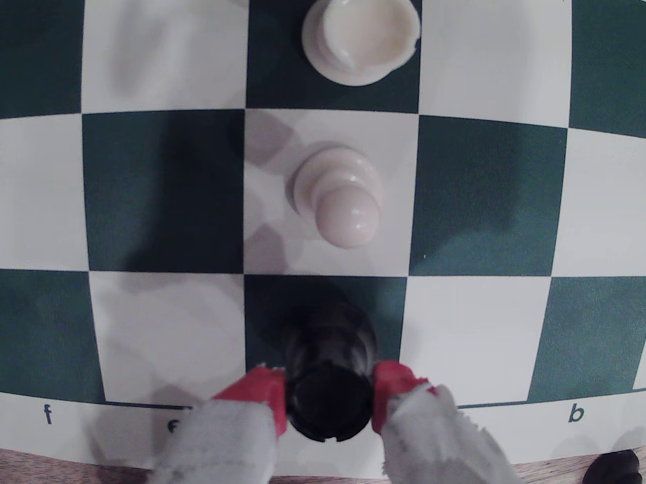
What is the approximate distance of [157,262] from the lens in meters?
0.134

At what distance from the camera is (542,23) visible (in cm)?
12.0

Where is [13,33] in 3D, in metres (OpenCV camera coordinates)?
(-0.070, -0.048, 0.114)

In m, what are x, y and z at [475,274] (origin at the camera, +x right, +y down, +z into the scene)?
(0.036, 0.008, 0.139)

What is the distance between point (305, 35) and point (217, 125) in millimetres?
27

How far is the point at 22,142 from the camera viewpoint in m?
0.123

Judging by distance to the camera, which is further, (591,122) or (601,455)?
(601,455)

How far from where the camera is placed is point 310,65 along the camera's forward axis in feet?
0.399

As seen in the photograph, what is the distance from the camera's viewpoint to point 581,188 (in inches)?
5.25

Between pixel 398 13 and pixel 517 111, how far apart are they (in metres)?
0.038

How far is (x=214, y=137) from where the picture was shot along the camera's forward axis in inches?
4.95

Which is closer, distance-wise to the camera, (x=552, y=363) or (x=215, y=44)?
(x=215, y=44)

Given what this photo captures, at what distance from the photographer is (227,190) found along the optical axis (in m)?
0.130

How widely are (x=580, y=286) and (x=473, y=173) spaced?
43 mm

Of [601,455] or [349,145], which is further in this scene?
[601,455]

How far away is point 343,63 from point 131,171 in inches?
2.04

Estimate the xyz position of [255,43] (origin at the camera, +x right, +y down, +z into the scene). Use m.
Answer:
(-0.014, -0.041, 0.119)

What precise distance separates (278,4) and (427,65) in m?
0.034

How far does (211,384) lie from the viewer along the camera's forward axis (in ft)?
0.475

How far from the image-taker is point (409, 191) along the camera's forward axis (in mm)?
132
